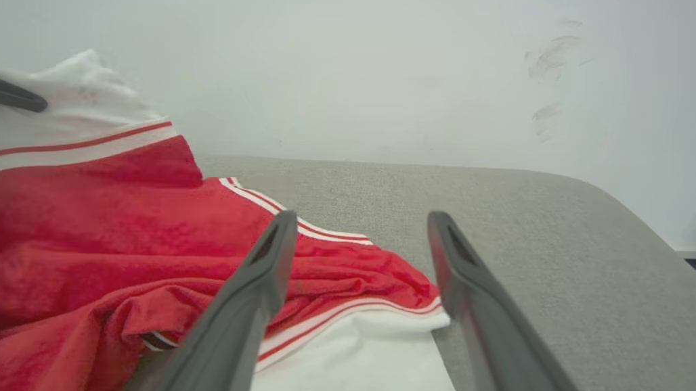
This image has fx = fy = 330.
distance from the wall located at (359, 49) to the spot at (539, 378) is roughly 55.7 cm
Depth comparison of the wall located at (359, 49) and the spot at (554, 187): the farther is the wall located at (359, 49).
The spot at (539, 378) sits 5.8 cm from the camera.
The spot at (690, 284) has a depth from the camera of 25.0 cm.
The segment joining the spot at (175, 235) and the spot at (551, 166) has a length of 65.3 cm.
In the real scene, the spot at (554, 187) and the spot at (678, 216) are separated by 55.1 cm, point to point.
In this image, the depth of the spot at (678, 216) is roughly 66.8 cm.
